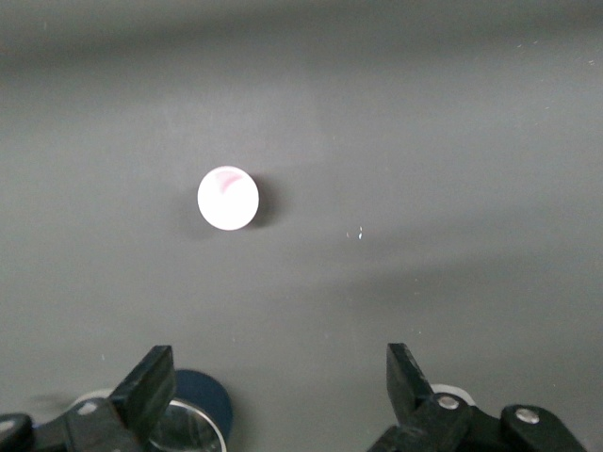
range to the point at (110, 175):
0.529 m.
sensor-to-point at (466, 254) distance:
0.554 m.
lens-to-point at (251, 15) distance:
0.494 m.
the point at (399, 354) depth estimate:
0.136 m.
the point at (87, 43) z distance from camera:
0.498 m.
